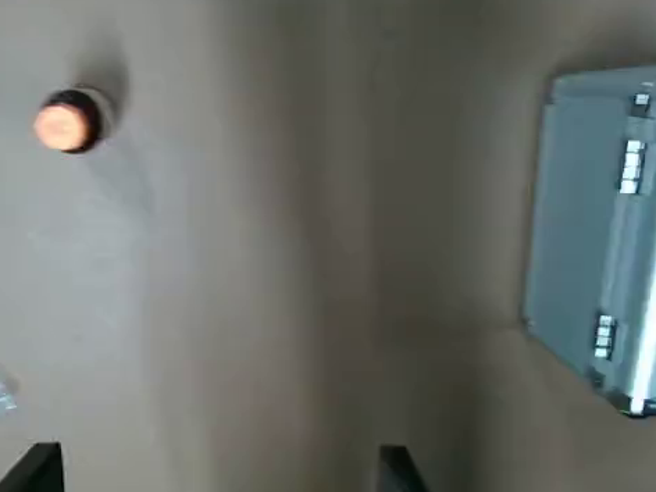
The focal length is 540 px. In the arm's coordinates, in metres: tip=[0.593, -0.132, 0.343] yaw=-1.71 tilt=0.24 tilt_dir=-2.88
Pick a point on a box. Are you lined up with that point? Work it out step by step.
Box: pixel (617, 256)
Going straight down, the gripper lands at: (212, 204)
Error right in the picture ≈ 0.293 m
Error up in the picture ≈ -0.018 m
Picture right, in the arm's axes = (cos(yaw), sin(yaw)) = (cos(-1.71), sin(-1.71)) = (-0.139, -0.990)
Picture up, in the arm's axes = (-sin(yaw), cos(yaw)) = (0.990, -0.139)
Move = error right * picture right + error up * picture up = 0.293 * (-0.139, -0.990) + (-0.018) * (0.990, -0.139) = (-0.059, -0.288) m
New position = tip + move = (0.593, -0.132) + (-0.059, -0.288) = (0.534, -0.420) m
Length of the move = sqrt((-0.059)^2 + (-0.288)^2) = 0.294 m
Lined up (within 0.02 m)? 0.294 >= 0.02, so no
